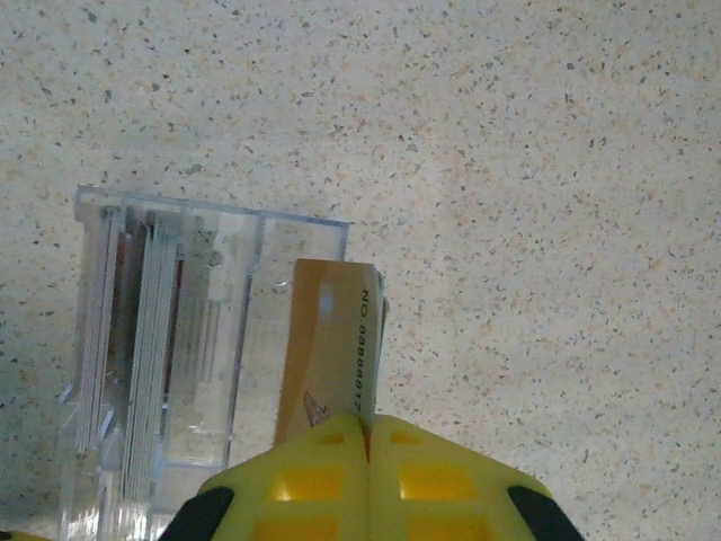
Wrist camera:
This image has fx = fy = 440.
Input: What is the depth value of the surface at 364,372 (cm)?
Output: 9.0cm.
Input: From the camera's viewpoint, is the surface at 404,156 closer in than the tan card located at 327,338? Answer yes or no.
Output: No.
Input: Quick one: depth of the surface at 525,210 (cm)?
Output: 22.4cm.
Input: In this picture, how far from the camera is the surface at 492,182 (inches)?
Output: 8.6in.
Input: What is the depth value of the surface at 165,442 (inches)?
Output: 8.3in.
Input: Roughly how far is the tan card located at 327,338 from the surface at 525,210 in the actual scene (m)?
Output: 0.151m.
